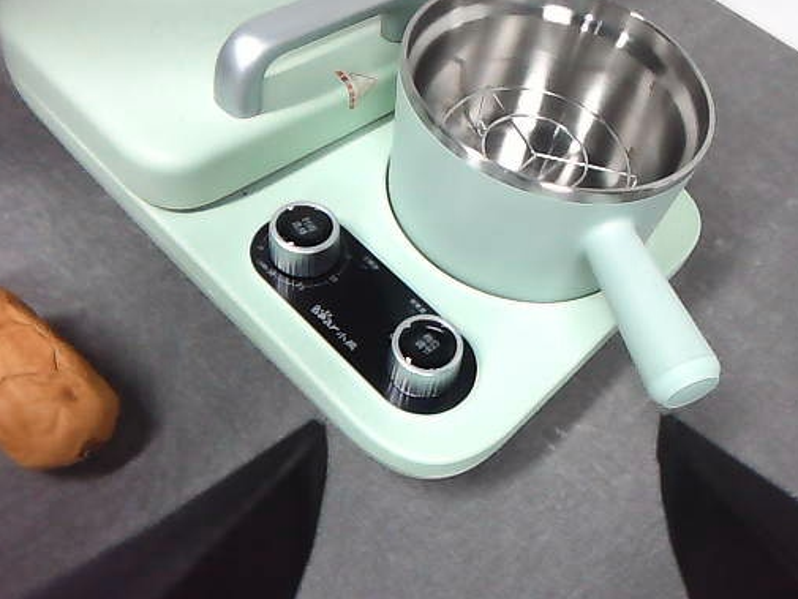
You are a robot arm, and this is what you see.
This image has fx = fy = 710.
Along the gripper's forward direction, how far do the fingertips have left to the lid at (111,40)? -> 0.285 meters
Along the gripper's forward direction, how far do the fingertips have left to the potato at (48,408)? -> 0.157 meters
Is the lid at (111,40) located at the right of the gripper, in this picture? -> Nope
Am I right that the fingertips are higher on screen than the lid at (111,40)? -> Nope
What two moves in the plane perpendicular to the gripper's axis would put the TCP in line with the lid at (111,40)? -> Left by 0.197 meters, then up by 0.049 meters
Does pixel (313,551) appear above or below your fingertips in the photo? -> Below
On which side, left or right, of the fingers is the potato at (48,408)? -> Left
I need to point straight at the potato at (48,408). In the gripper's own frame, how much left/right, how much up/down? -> Left by 0.188 meters, then down by 0.092 meters
